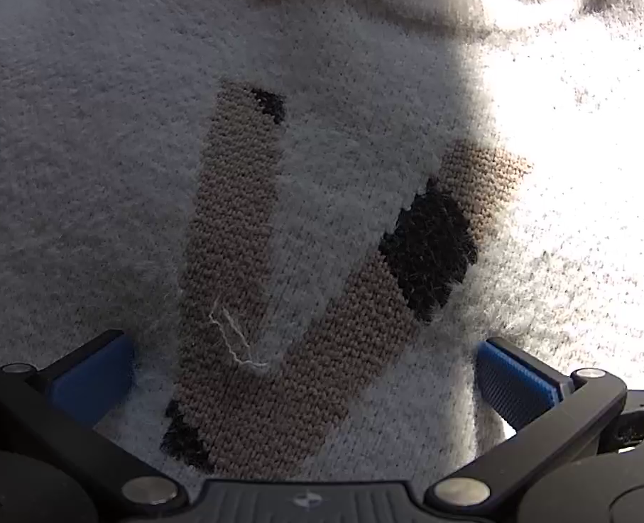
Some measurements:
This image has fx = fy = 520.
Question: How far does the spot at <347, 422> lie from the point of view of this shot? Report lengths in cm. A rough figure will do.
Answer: Around 13 cm.

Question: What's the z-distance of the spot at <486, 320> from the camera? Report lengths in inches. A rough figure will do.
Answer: The camera is 6 in from the spot at <486, 320>.

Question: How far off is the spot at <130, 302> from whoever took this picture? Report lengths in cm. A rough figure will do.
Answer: It's about 15 cm away.

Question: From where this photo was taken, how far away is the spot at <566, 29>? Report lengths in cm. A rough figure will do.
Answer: 18 cm.

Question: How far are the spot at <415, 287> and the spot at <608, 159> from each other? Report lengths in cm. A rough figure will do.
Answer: Around 8 cm.

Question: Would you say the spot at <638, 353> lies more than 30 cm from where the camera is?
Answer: no

